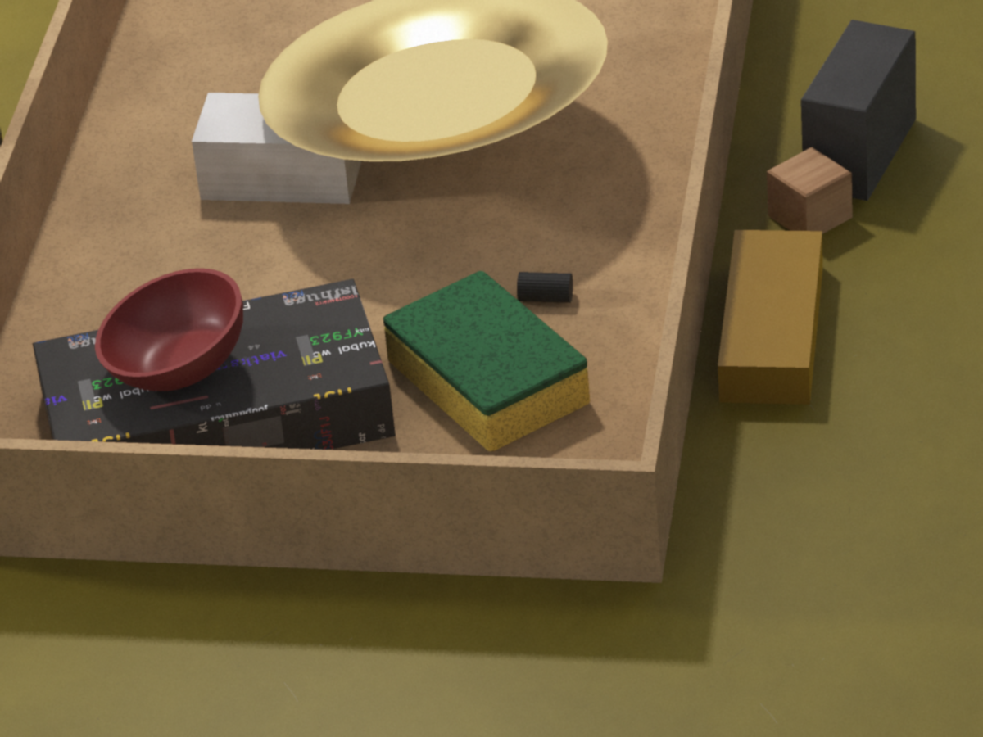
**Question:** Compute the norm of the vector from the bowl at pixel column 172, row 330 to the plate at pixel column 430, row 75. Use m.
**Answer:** 0.26 metres.

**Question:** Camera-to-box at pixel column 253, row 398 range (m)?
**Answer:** 2.06 metres.

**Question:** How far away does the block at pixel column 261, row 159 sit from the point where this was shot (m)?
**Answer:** 2.24 metres.

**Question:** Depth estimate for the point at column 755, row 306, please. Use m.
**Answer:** 2.11 metres.

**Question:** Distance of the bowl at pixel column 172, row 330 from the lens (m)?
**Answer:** 2.09 metres.

